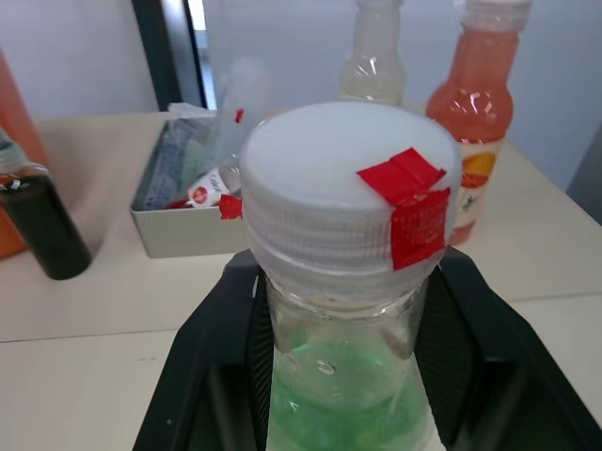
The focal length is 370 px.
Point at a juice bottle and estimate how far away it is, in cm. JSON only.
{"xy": [471, 103], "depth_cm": 26.9}
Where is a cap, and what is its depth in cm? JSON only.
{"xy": [318, 225], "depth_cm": 5.4}
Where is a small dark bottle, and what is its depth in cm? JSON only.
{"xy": [30, 199], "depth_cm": 27.0}
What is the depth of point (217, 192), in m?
0.31
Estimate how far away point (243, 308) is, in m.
0.06
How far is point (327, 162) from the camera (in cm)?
6.1
